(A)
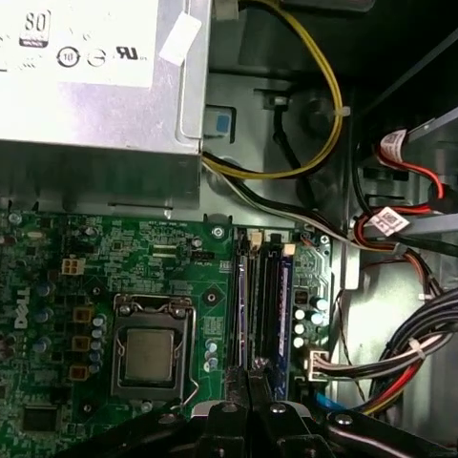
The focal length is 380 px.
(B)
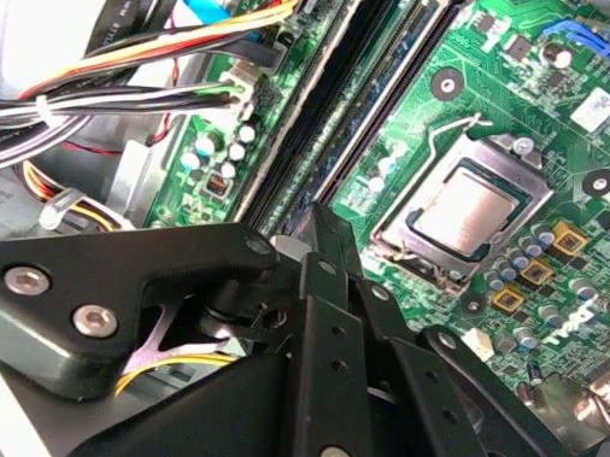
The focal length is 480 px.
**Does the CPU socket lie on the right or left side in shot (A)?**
Left.

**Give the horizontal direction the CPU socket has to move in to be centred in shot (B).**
Left.

